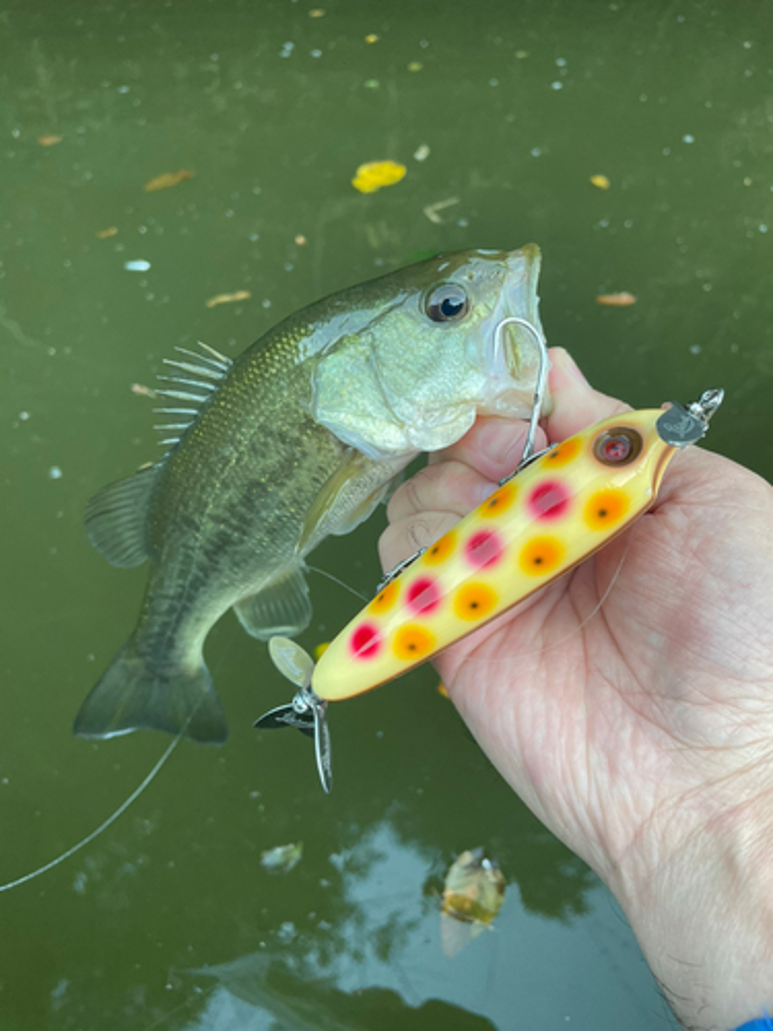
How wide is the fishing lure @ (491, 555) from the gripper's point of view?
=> 23 millimeters.
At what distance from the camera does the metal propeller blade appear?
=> 245 millimeters.
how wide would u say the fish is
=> 74 millimeters.
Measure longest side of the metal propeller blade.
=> 41 millimeters.
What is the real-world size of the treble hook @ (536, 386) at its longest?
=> 35 millimeters.
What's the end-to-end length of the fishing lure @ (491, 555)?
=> 133 millimeters.
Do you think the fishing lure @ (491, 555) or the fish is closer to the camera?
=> The fishing lure.
